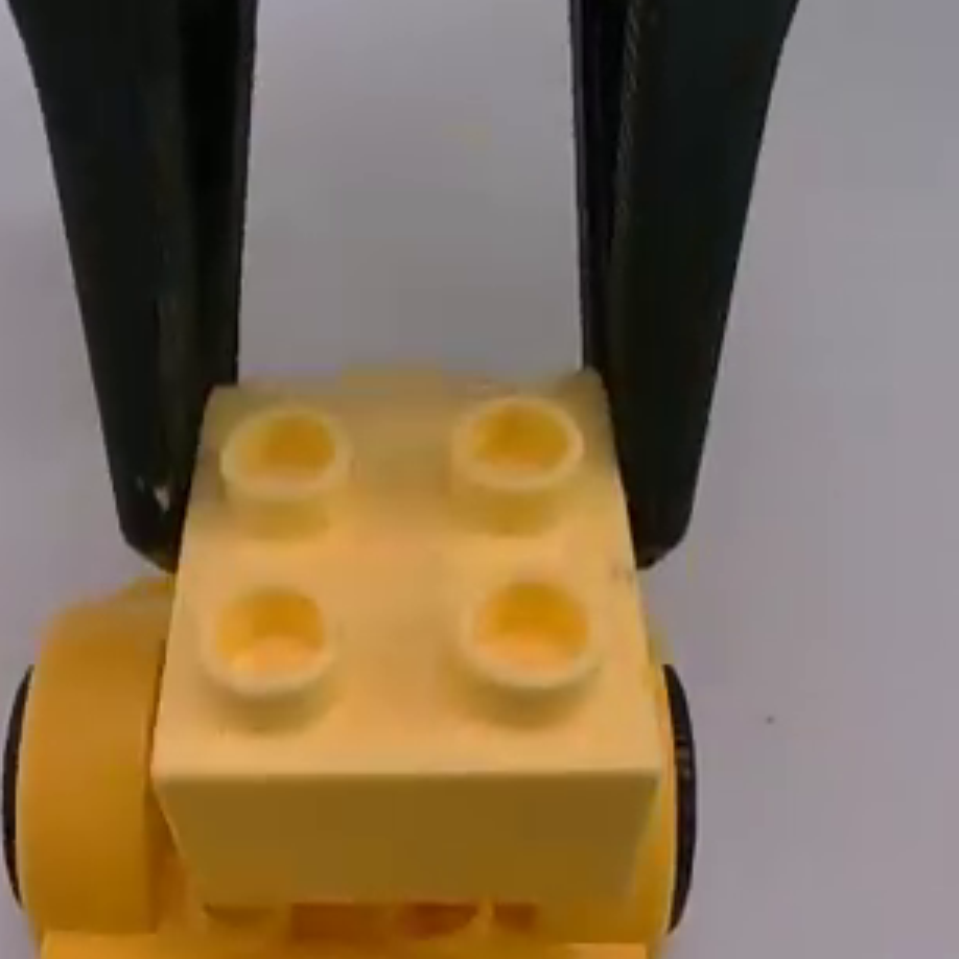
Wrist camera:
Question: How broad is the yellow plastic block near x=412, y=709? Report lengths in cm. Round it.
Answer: 3 cm.

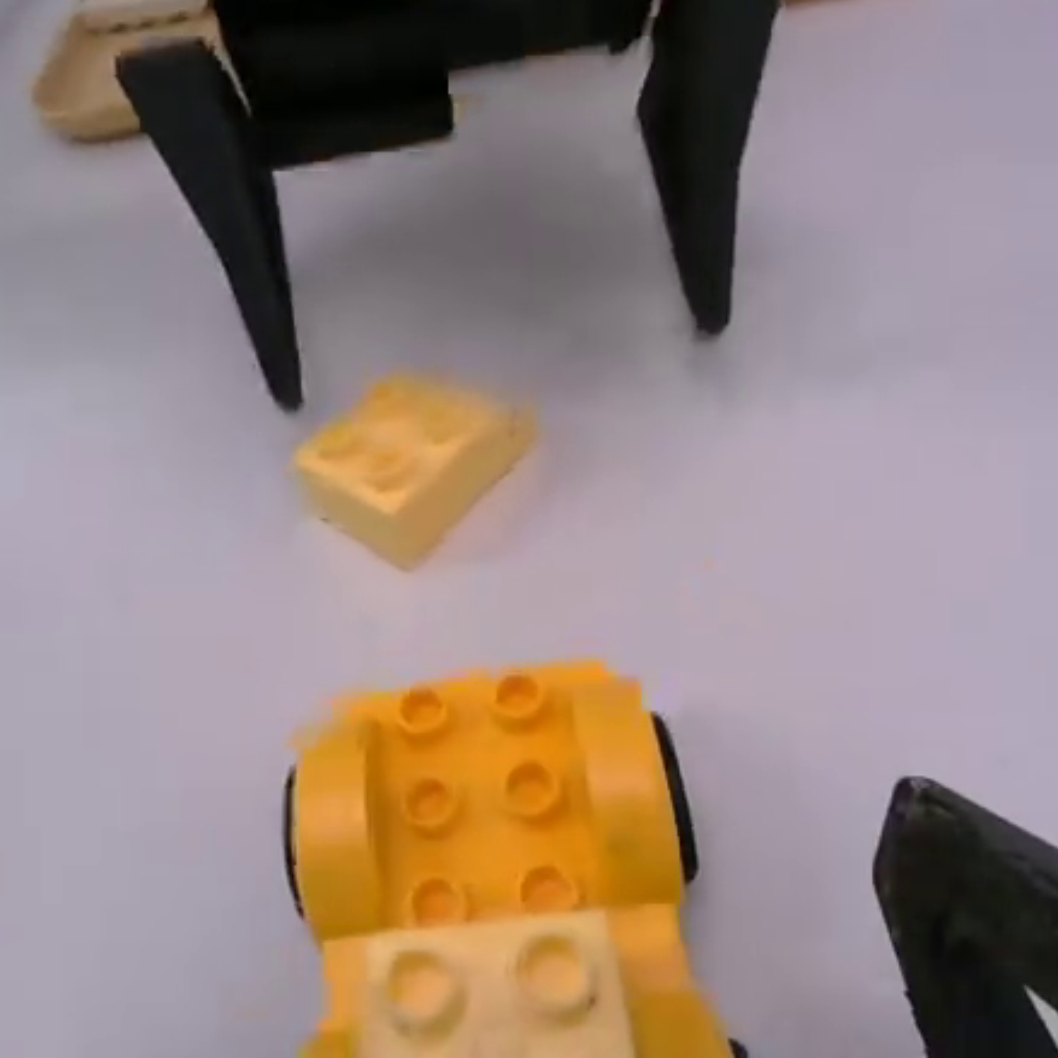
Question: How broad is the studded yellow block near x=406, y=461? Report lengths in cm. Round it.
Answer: 4 cm.

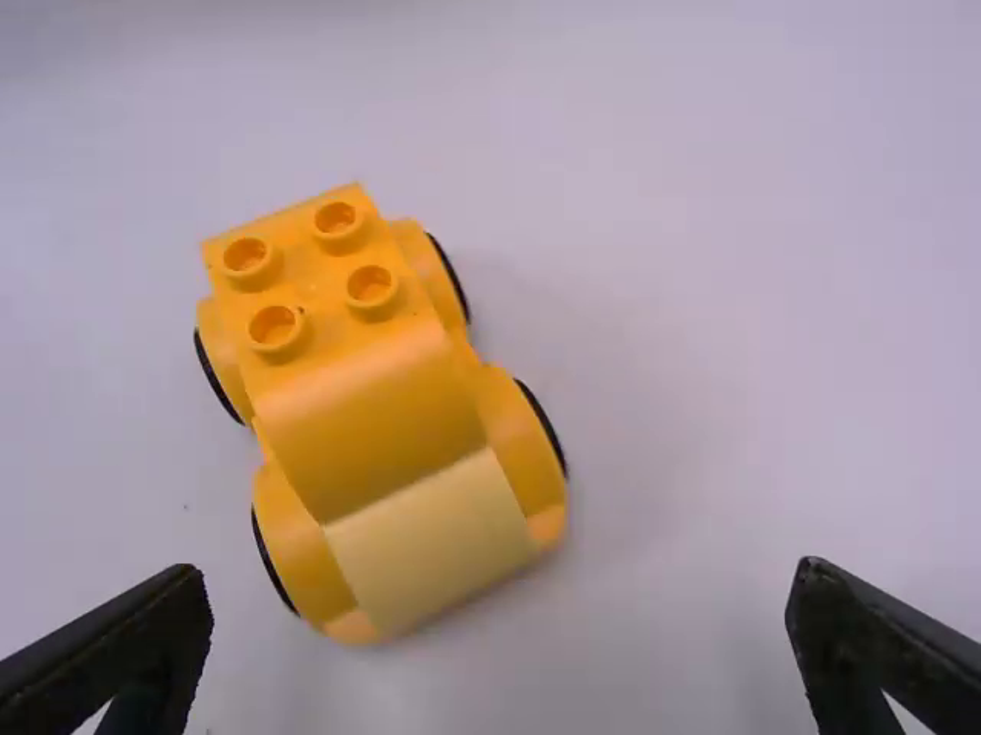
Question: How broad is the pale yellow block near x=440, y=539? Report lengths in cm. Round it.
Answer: 3 cm.

